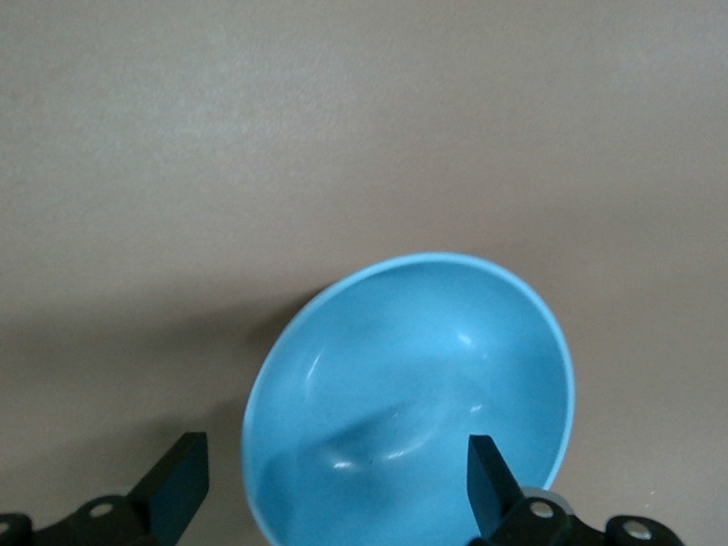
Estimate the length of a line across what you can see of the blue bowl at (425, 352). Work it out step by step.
Real span ≈ 13.0 cm
Opposite edges: (249, 399), (573, 399)
Apparent span = 573 - 249 = 324 px
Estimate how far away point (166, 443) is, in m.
0.192
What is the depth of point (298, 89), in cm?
18.7
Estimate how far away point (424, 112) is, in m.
0.204
